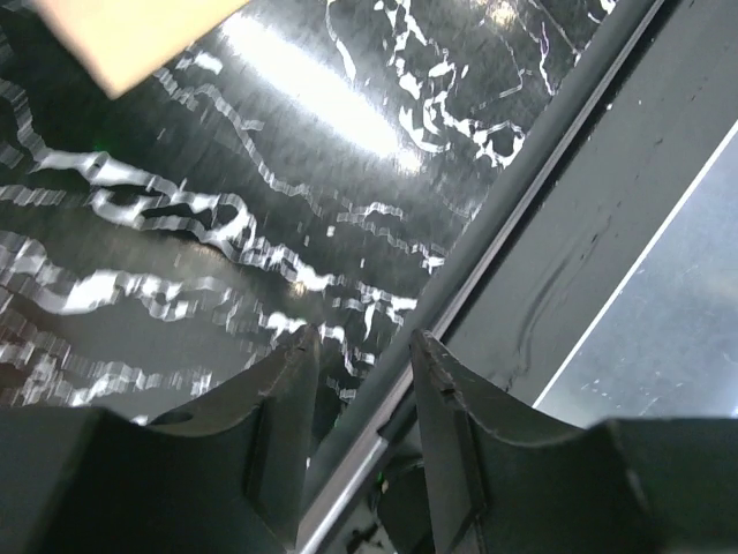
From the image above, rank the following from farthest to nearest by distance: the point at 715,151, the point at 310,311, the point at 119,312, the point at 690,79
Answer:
the point at 715,151 > the point at 690,79 > the point at 310,311 > the point at 119,312

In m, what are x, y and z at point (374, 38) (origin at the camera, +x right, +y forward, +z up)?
(0.002, 0.235, 0.128)

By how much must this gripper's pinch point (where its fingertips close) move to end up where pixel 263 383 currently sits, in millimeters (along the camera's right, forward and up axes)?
(-21, -55, -2)

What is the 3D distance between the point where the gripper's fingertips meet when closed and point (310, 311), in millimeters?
136

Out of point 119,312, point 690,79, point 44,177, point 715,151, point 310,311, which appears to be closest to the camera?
point 44,177

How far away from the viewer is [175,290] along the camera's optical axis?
244 mm

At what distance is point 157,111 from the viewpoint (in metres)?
0.210

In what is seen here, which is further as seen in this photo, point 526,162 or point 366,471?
point 366,471

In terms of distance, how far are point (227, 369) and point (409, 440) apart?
0.153 m

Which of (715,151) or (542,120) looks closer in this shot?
(542,120)

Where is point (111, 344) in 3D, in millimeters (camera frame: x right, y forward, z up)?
(-140, 241, -34)

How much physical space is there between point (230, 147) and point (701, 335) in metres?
0.487

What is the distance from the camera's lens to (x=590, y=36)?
0.284 m

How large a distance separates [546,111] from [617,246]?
0.135 m

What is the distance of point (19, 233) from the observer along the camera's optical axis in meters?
0.207

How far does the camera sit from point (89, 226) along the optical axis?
21.7cm

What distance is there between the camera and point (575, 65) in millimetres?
289

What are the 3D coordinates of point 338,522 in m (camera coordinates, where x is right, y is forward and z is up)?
(-0.025, 0.351, -0.190)

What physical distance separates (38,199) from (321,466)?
252mm

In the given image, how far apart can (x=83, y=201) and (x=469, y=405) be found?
8.29 inches

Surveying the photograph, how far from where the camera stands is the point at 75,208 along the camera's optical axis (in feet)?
0.695

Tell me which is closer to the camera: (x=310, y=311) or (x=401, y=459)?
(x=310, y=311)

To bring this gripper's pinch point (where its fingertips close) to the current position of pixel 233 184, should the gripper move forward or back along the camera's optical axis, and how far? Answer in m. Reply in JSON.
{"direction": "forward", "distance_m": 0.086}

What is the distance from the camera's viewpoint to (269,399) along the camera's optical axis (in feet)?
0.280

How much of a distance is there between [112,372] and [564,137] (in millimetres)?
321

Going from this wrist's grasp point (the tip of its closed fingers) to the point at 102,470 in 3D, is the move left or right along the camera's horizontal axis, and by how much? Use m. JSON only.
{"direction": "left", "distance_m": 0.019}

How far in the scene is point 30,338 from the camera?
0.225m
